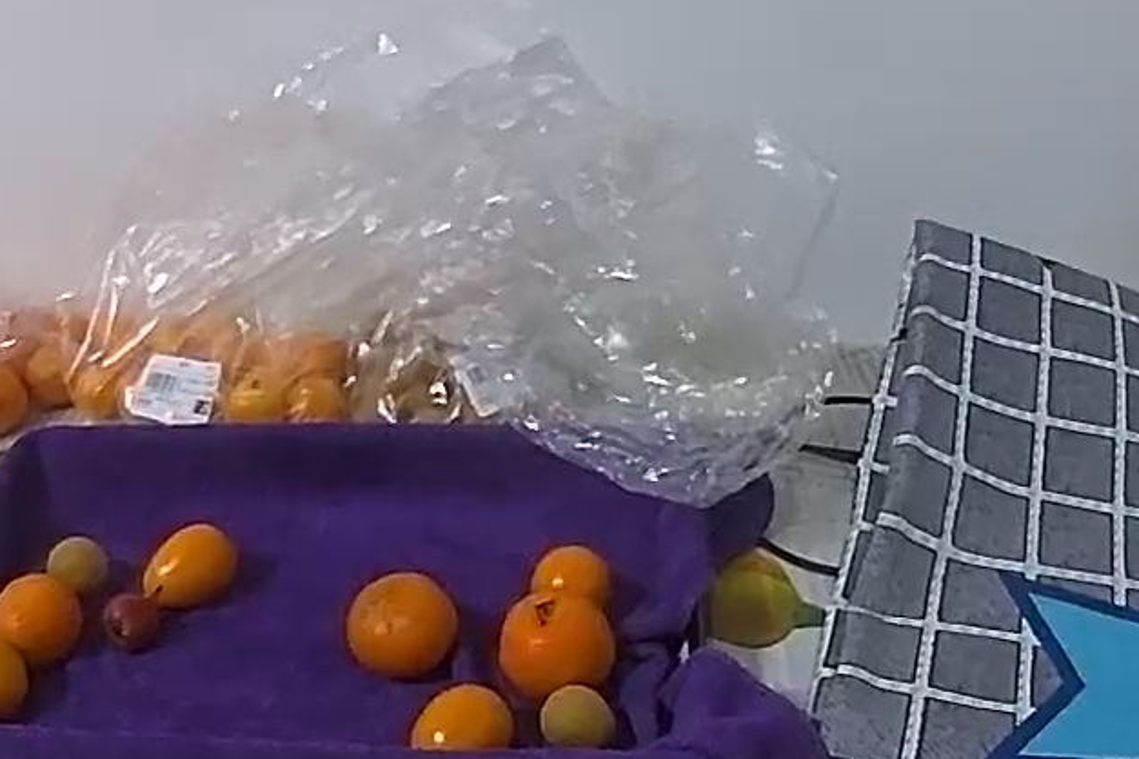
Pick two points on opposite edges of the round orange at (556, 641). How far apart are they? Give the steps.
Actual size ≈ 4.2 cm
Opposite edges: (498, 655), (611, 629)
Size in pixels = √((611 - 498)² + (655 - 629)²) = 116 px
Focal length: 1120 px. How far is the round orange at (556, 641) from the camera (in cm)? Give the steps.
Depth = focal length · actual size / size in pixels = 1120 · 4.2 / 116 = 40.6 cm
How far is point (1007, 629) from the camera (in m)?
0.427
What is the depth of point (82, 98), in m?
0.573
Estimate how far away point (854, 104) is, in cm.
60.9
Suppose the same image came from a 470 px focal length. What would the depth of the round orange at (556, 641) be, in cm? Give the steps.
Depth = focal length · actual size / size in pixels = 470 · 4.2 / 116 = 17.0 cm
